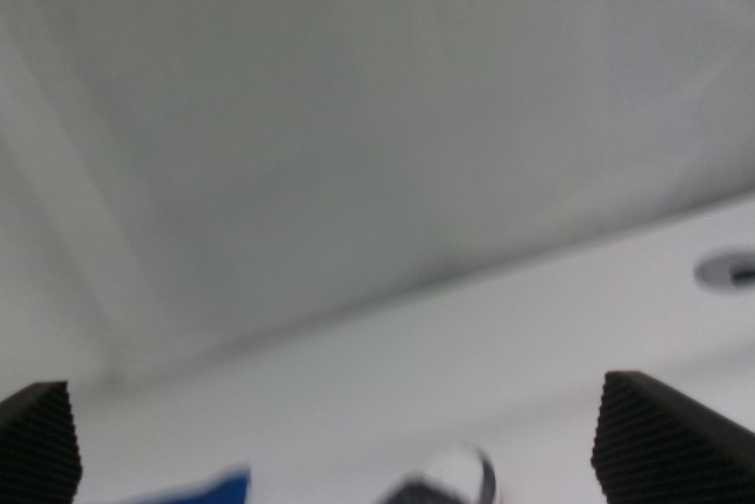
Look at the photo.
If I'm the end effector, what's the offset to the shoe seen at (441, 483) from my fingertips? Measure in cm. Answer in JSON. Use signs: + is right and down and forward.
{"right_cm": 6.3, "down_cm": 16.7, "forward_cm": 18.6}

